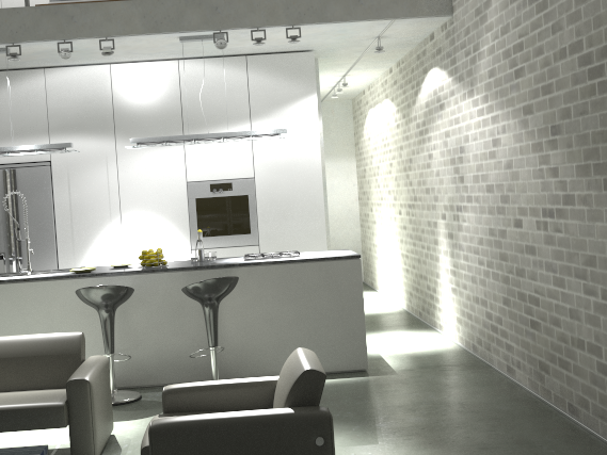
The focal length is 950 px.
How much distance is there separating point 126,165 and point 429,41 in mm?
3300

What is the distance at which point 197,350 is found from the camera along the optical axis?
7.86m

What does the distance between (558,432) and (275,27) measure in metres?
4.28

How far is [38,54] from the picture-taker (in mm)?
8813

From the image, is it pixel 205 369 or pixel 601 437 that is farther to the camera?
pixel 205 369

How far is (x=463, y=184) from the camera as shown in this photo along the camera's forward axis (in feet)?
27.6

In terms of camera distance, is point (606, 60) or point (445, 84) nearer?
point (606, 60)

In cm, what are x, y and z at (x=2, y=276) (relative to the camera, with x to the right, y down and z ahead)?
(-273, 45, 850)

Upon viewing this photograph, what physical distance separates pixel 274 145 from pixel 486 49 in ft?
9.84

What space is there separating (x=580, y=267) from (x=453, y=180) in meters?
3.15

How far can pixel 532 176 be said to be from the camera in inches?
254

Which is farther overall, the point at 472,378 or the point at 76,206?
the point at 76,206

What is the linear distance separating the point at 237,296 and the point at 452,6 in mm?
3156

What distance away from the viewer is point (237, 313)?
7.87 m

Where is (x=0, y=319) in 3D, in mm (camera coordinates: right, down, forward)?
(-2505, 759, 7733)

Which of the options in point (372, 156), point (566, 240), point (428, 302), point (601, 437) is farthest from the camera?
point (372, 156)

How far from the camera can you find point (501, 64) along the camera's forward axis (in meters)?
6.98

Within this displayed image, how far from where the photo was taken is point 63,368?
6071 mm

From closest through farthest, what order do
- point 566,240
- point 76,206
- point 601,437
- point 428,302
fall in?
point 601,437 < point 566,240 < point 76,206 < point 428,302

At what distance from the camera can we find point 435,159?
946cm

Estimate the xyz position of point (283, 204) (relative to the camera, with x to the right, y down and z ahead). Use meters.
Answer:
(-0.21, -0.24, 9.78)

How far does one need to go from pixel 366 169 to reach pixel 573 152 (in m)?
8.76

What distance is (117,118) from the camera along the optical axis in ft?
31.6
